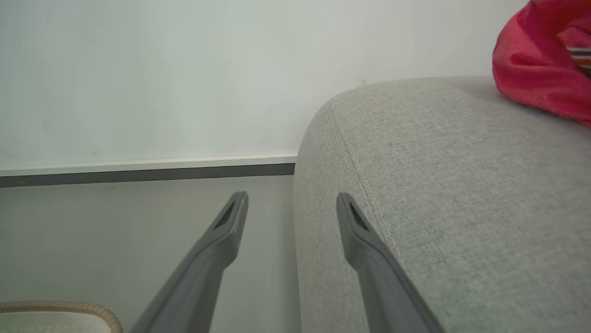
quick q: pixel x=487, y=90 under 40 centimetres from the cam? (Y/N)

Y

Tell me how far into the scene pixel x=376, y=297 sits, measured from the camera. I need it in cm. Roughly is fine. Spell it out.

Seven centimetres

Between pixel x=414, y=218 and pixel x=114, y=204, how far is it? I need it in cm. Roughly is fine. Spell it out.

Sixty-eight centimetres

Which is farther away in this picture, pixel x=114, y=204 or pixel x=414, y=218?

Pixel x=114, y=204

How far off is pixel x=158, y=87 from whoever took this picture? I need it in cm. Roughly is fine. Spell it out.

Forty-eight centimetres

Next, the distance between pixel x=158, y=87 and pixel x=293, y=289. I need it in cm. Roughly is fine. Spell it out.

Fifty-one centimetres

Which of the two, pixel x=293, y=289 or pixel x=445, y=284, is further from the camera?

Pixel x=293, y=289

